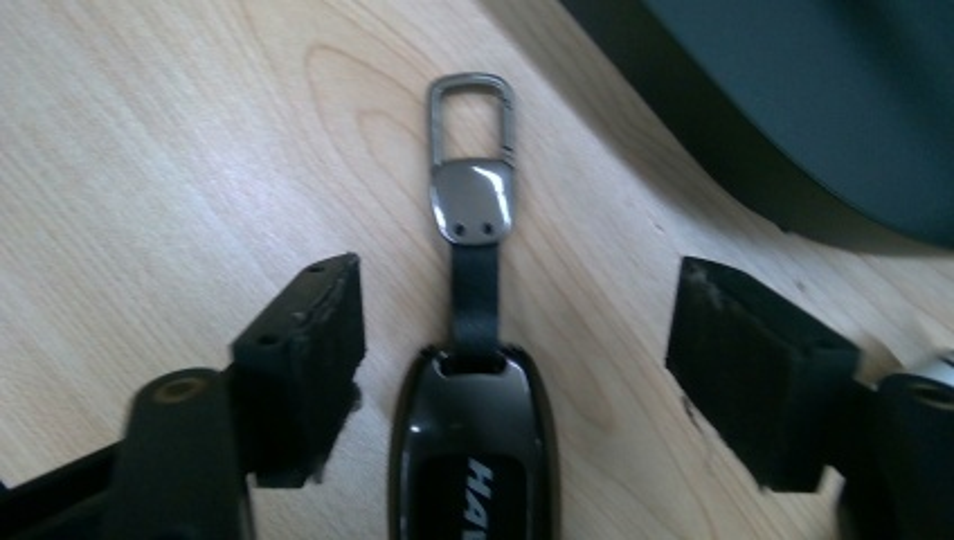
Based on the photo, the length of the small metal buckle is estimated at 4cm.
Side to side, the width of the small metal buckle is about 2cm.
